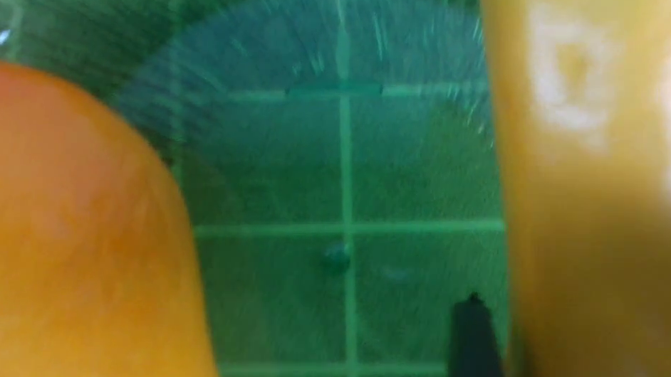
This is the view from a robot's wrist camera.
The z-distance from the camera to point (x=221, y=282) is 18 centimeters.
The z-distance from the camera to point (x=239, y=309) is 18 centimeters.
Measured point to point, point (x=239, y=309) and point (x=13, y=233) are 7 centimeters apart.
